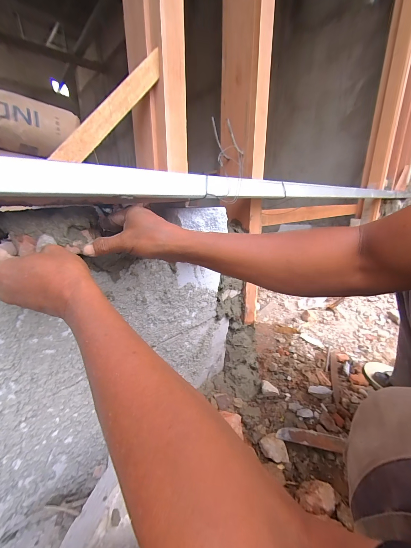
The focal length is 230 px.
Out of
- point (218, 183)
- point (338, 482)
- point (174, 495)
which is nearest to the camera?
point (174, 495)

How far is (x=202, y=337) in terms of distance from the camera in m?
0.592

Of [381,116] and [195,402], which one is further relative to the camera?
[381,116]

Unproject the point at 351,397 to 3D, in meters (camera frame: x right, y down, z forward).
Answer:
(0.395, 0.332, 0.622)

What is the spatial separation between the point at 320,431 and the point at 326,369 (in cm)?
20.5

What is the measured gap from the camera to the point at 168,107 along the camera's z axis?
0.379 m

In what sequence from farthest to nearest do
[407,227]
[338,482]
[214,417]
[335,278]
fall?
1. [338,482]
2. [335,278]
3. [407,227]
4. [214,417]

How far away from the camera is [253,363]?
0.758 metres

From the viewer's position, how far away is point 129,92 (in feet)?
1.105

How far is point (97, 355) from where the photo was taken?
0.579 ft

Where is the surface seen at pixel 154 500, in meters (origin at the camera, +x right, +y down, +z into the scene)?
(-0.024, 0.108, 0.110)

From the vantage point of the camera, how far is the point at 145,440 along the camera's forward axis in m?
0.129

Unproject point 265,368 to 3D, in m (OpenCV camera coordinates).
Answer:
(0.193, 0.303, 0.737)

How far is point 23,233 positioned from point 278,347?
778mm

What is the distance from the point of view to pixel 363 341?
2.718 ft

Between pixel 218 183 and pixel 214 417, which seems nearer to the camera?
pixel 214 417

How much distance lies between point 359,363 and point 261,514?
0.770m

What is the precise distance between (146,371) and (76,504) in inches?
15.50

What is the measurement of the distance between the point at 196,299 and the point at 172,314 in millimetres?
70

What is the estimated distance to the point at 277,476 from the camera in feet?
1.439

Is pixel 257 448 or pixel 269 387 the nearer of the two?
pixel 257 448

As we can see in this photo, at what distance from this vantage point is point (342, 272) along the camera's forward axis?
0.945ft

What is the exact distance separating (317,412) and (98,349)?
2.006 ft
